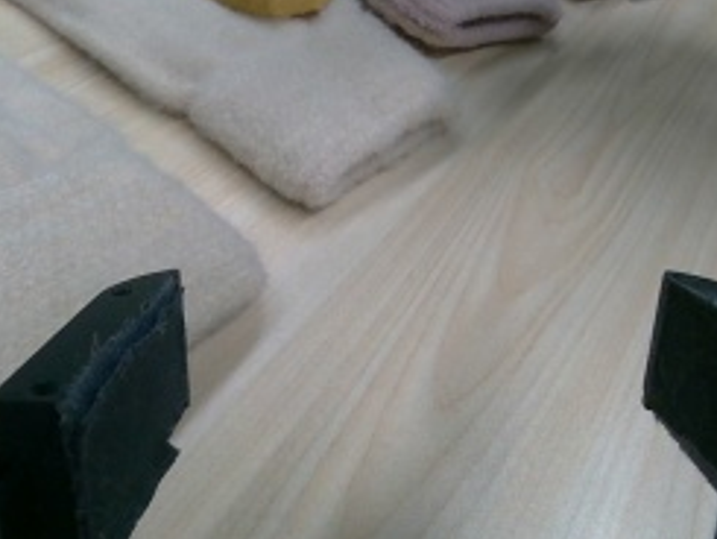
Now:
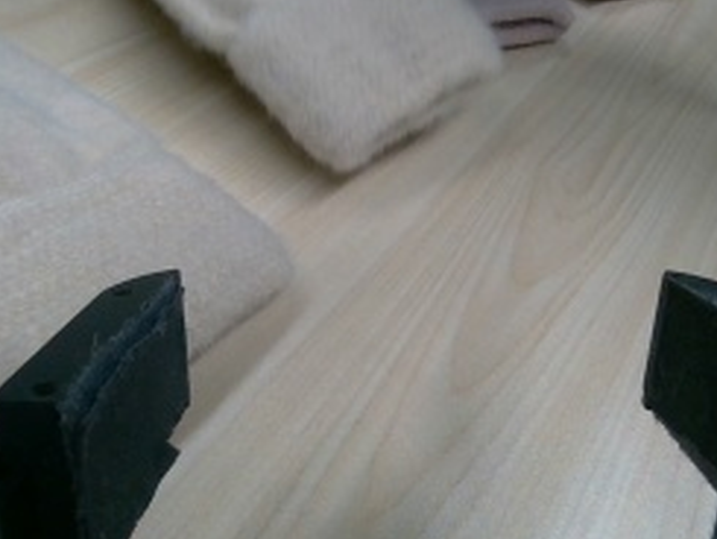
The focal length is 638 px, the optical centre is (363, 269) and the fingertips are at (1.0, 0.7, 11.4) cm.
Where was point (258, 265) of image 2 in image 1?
[228, 273]
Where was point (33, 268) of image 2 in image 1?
out of view
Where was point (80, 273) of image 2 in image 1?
[29, 284]
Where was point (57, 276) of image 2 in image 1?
[3, 287]
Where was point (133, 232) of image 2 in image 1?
[90, 238]
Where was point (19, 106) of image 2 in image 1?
out of view
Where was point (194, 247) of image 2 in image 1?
[158, 254]
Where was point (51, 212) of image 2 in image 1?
out of view
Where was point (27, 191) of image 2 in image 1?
out of view
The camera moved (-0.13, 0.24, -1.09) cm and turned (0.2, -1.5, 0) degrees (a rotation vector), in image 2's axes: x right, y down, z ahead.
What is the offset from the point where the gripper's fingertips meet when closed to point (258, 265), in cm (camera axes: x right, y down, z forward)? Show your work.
Same point in image 1: (228, 273)
Lens distortion: small
Corrected for the turn = (228, 273) rotated by (-0.2, 1.5, 0) degrees = (245, 275)
Parallax in x = 245 - 258 = -13 px
Pixels from centre = 245 - 363 = -118 px
Depth = (focal length * move right - pixels from centre * move ahead) / parallax = (638 * (-0.13) - (-118) * (-1.09)) / (-13) = (-82.94 - 128.62) / (-13) = -211.56 / (-13) = 16.3 cm
Right of the camera = (x - centre x) * depth / focal length = (258 - 363) * 16.3 / 638 = -2.7 cm
Down from the camera = (y - centre y) * depth / focal length = (265 - 269) * 16.3 / 638 = -0.1 cm
From the fingertips = (right, down, depth) - fingertips = (-2.7, -0.1, 16.3) - (1.0, 0.7, 11.4) = (-3.7, -0.8, 4.9) cm
Between the fingers? no
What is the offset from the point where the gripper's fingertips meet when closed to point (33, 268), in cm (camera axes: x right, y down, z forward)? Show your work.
Same point in image 1: out of view, so can't triangulate
Depth: about 13.3 cm
Right of the camera = (x - centre x) * depth / focal length = (33 - 363) * 13.3 / 638 = -6.9 cm
Down from the camera = (y - centre y) * depth / focal length = (268 - 269) * 13.3 / 638 = 0.0 cm
From the fingertips = (right, down, depth) - fingertips = (-6.9, 0.0, 13.3) - (1.0, 0.7, 11.4) = (-7.9, -0.7, 1.9) cm
Between the fingers? no
